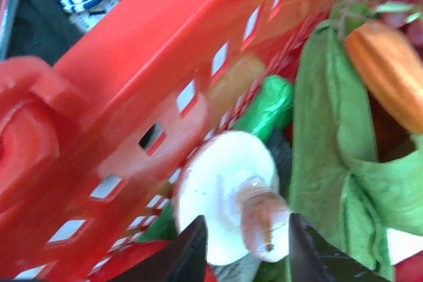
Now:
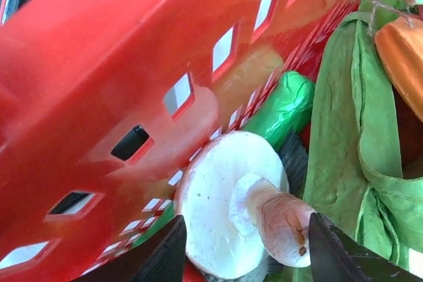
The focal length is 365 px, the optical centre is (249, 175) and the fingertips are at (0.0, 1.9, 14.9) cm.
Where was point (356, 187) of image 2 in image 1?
[338, 173]
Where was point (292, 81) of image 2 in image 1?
[274, 84]
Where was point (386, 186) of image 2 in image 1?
[363, 170]
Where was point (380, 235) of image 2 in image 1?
[361, 215]
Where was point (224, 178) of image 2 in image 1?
[219, 175]
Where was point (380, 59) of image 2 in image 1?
[350, 61]
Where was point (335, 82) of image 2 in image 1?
[313, 82]
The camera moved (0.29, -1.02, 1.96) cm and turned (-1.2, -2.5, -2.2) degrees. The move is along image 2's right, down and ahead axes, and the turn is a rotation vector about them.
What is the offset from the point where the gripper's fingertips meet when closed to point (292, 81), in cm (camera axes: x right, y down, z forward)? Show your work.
Match in image 1: (274, 84)
Lens distortion: small
Without the rotation = (274, 84) rotated by (1.2, 2.5, 2.2) degrees = (294, 77)
Shift in y = 77 − 81 = -4 px, too small to triangulate
Depth ≈ 21.7 cm
Right of the camera = (x − centre x) × depth / focal length = (292 − 249) × 21.7 / 365 = 2.6 cm
Down from the camera = (y − centre y) × depth / focal length = (81 − 175) × 21.7 / 365 = -5.6 cm
Offset = (right, down, depth) − fingertips = (2.6, -5.6, 21.7) − (0.0, 1.9, 14.9) = (2.6, -7.5, 6.8) cm
Between the fingers? no
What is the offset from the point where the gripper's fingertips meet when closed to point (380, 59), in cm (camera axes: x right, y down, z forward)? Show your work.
Match in image 1: (350, 61)
Lens distortion: small
Without the rotation = (350, 61) rotated by (1.2, 2.5, 2.2) degrees = (373, 55)
Shift in x = 373 − 380 = -7 px, too small to triangulate
Depth ≈ 19.7 cm
Right of the camera = (x − centre x) × depth / focal length = (380 − 249) × 19.7 / 365 = 7.1 cm
Down from the camera = (y − centre y) × depth / focal length = (59 − 175) × 19.7 / 365 = -6.3 cm
Offset = (right, down, depth) − fingertips = (7.1, -6.3, 19.7) − (0.0, 1.9, 14.9) = (7.1, -8.2, 4.8) cm
Between the fingers? no
